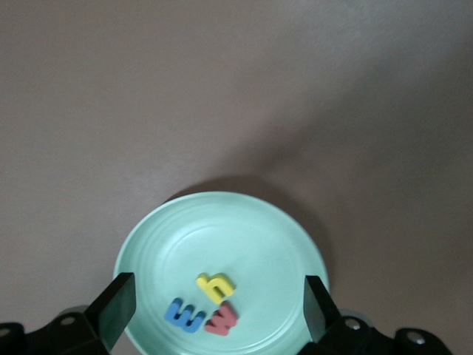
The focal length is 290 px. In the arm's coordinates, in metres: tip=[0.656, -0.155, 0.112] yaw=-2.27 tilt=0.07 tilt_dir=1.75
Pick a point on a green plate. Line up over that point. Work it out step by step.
Green plate: at (244, 222)
Going straight down, the gripper lands at: (233, 228)
Gap right in the image ≈ 0.010 m
Gap up in the image ≈ 0.006 m
Image right, in the arm's axes = (cos(yaw), sin(yaw)) = (cos(-2.27), sin(-2.27)) = (-0.644, -0.765)
Image up, in the arm's axes = (-sin(yaw), cos(yaw)) = (0.765, -0.644)
Move = gap right × image right + gap up × image up = 0.010 × (-0.644, -0.765) + 0.006 × (0.765, -0.644) = (-0.002, -0.012) m
Goal = tip + move = (0.656, -0.155) + (-0.002, -0.012) = (0.654, -0.167) m
Distance to move = √((-0.002)² + (-0.012)²) = 0.012 m
Already lined up (within 0.02 m)? 0.012 < 0.02, so yes
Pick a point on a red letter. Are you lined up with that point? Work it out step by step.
Red letter: at (222, 319)
Going straight down, the gripper lands at: (233, 228)
Gap right in the image ≈ -0.014 m
Gap up in the image ≈ -0.095 m
Image right, in the arm's axes = (cos(yaw), sin(yaw)) = (cos(-2.27), sin(-2.27)) = (-0.644, -0.765)
Image up, in the arm's axes = (-sin(yaw), cos(yaw)) = (0.765, -0.644)
Move = gap right × image right + gap up × image up = -0.014 × (-0.644, -0.765) + (-0.095) × (0.765, -0.644) = (-0.064, 0.072) m
Goal = tip + move = (0.656, -0.155) + (-0.064, 0.072) = (0.592, -0.083) m
Distance to move = √((-0.064)² + 0.072²) = 0.096 m
Lined up (within 0.02 m)? 0.096 ≥ 0.02, so no
